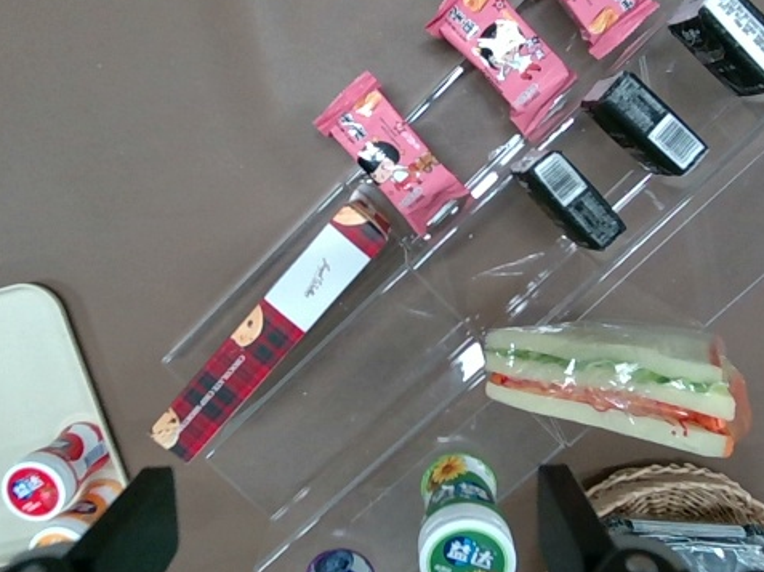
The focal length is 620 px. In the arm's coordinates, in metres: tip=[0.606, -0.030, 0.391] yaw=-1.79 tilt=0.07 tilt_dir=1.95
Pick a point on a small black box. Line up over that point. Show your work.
Small black box: pixel (719, 24)
Where the gripper would land: (418, 244)
Error right in the picture ~ 0.191 m
Error up in the picture ~ 0.153 m
Picture right, in the arm's axes = (cos(yaw), sin(yaw)) = (cos(-1.79), sin(-1.79)) = (-0.217, -0.976)
Picture up, in the arm's axes = (-sin(yaw), cos(yaw)) = (0.976, -0.217)
Move = error right * picture right + error up * picture up = 0.191 * (-0.217, -0.976) + 0.153 * (0.976, -0.217) = (0.108, -0.220) m
New position = tip + move = (0.606, -0.030) + (0.108, -0.220) = (0.714, -0.250) m
Length of the move = sqrt(0.108**2 + (-0.220)**2) = 0.245 m
Lined up to begin with (within 0.02 m)? 0.245 >= 0.02, so no
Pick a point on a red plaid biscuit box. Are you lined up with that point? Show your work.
Red plaid biscuit box: pixel (353, 237)
Where the gripper would land: (418, 244)
Error right in the picture ~ -0.042 m
Error up in the picture ~ 0.021 m
Picture right, in the arm's axes = (cos(yaw), sin(yaw)) = (cos(-1.79), sin(-1.79)) = (-0.217, -0.976)
Picture up, in the arm's axes = (-sin(yaw), cos(yaw)) = (0.976, -0.217)
Move = error right * picture right + error up * picture up = -0.042 * (-0.217, -0.976) + 0.021 * (0.976, -0.217) = (0.030, 0.036) m
New position = tip + move = (0.606, -0.030) + (0.030, 0.036) = (0.636, 0.006) m
Length of the move = sqrt(0.030**2 + 0.036**2) = 0.047 m
Lined up (within 0.02 m)? 0.047 >= 0.02, so no
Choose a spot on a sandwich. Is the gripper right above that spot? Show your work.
Sandwich: pixel (659, 385)
Where the gripper would land: (418, 244)
Error right in the picture ~ 0.132 m
Error up in the picture ~ -0.042 m
Picture right, in the arm's axes = (cos(yaw), sin(yaw)) = (cos(-1.79), sin(-1.79)) = (-0.217, -0.976)
Picture up, in the arm's axes = (-sin(yaw), cos(yaw)) = (0.976, -0.217)
Move = error right * picture right + error up * picture up = 0.132 * (-0.217, -0.976) + (-0.042) * (0.976, -0.217) = (-0.070, -0.120) m
New position = tip + move = (0.606, -0.030) + (-0.070, -0.120) = (0.536, -0.150) m
Length of the move = sqrt((-0.070)**2 + (-0.120)**2) = 0.139 m
Lined up (within 0.02 m)? 0.139 >= 0.02, so no
